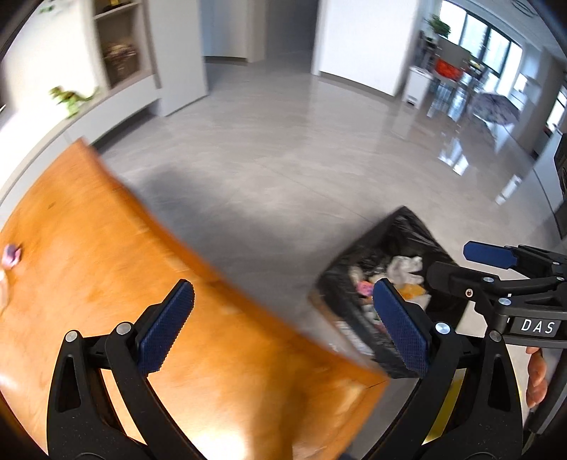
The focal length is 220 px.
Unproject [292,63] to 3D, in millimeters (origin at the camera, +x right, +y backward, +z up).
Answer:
(94, -1931, 1820)

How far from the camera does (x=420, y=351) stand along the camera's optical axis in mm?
56

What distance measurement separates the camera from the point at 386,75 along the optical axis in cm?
134.0

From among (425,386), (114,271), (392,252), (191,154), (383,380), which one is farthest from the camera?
(191,154)

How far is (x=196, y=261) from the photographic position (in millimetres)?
191

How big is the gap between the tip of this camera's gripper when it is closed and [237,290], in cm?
6.7

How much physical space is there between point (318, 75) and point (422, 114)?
102.6 centimetres

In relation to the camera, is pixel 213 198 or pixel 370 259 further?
pixel 213 198

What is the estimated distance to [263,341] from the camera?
0.156 meters

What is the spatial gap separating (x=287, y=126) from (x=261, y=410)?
3.913 ft

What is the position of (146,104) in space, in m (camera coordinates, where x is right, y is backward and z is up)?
(-0.841, -0.981, 0.752)

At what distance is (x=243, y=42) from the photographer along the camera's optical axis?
1735 millimetres

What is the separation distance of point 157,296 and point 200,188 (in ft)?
2.368

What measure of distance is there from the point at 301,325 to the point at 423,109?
2113 millimetres

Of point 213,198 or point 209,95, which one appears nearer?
point 213,198

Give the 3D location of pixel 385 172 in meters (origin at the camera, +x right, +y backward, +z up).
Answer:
(0.476, -0.928, 0.256)

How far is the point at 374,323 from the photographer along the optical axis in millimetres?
369

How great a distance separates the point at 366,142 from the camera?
1060mm

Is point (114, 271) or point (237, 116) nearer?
point (114, 271)

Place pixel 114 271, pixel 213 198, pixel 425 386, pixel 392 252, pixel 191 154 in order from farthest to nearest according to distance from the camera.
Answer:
pixel 191 154 → pixel 213 198 → pixel 392 252 → pixel 114 271 → pixel 425 386

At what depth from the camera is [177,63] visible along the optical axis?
949mm

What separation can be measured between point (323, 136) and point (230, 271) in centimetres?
82.5

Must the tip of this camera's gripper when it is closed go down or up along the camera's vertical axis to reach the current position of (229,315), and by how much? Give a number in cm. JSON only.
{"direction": "down", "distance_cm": 3.8}

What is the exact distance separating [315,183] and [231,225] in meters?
0.372

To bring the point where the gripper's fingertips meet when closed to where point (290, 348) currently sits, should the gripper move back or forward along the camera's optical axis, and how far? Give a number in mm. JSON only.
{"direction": "forward", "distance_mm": 23}

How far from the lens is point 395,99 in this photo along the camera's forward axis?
1.548 metres

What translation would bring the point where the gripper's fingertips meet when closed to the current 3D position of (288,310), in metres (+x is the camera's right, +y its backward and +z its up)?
(0.013, -0.451, -0.200)
